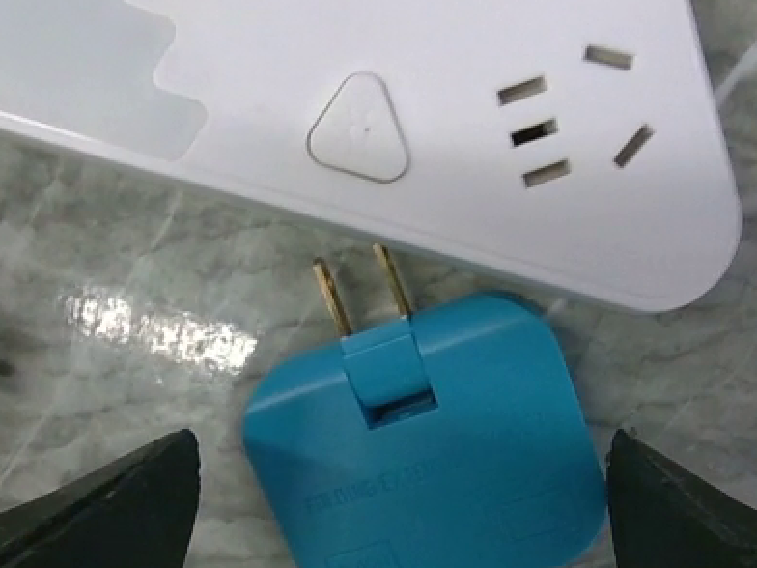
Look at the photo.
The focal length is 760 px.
Between the white power strip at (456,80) and the blue plug, the end-of-arm tool is nearest to the blue plug.
